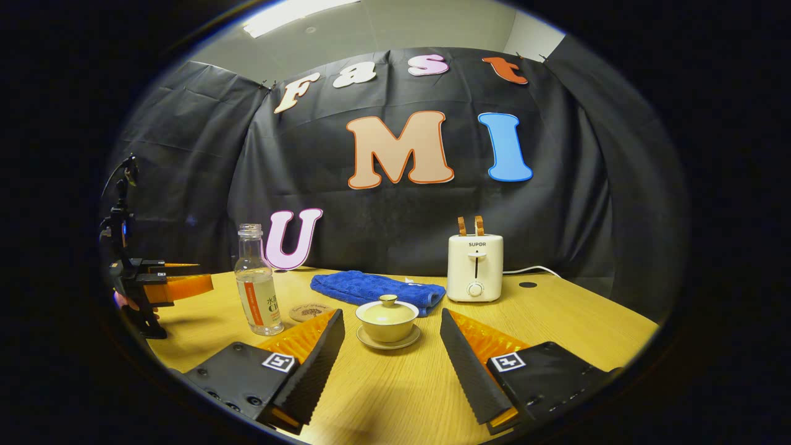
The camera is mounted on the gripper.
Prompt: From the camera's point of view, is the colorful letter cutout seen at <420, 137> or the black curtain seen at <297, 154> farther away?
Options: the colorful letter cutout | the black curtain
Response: the black curtain

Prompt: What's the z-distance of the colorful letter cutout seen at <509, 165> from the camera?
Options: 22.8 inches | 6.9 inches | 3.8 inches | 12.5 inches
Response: 22.8 inches

